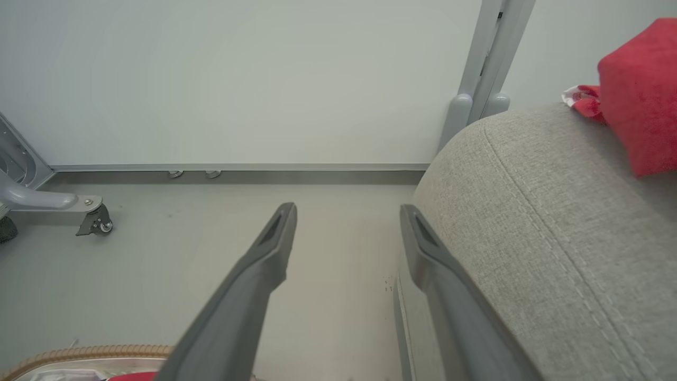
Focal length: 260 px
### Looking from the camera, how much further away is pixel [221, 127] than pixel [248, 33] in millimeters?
124

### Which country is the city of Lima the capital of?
Lima is the capital of Peru.

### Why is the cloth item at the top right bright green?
It isn't green; the item at the top right is red.

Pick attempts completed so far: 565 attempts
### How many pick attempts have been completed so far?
565 attempts

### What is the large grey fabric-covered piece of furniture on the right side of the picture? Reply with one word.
Sofa

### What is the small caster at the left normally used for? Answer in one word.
Rolling

